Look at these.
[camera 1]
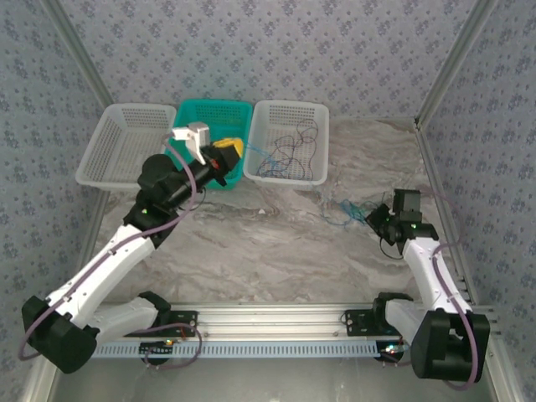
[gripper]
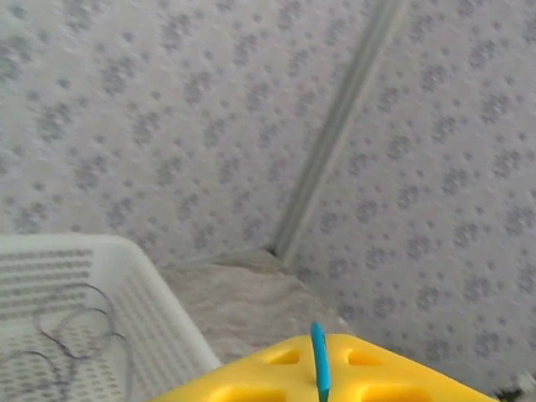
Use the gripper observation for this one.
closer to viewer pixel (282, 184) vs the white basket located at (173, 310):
The white basket located at (173, 310).
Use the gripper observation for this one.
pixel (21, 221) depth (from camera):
60.1 cm.
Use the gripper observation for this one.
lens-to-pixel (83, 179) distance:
62.6 cm.
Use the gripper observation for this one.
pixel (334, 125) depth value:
88.5 cm.
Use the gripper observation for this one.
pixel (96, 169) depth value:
63.0 cm.
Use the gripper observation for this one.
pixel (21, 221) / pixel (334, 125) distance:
52.5 cm.
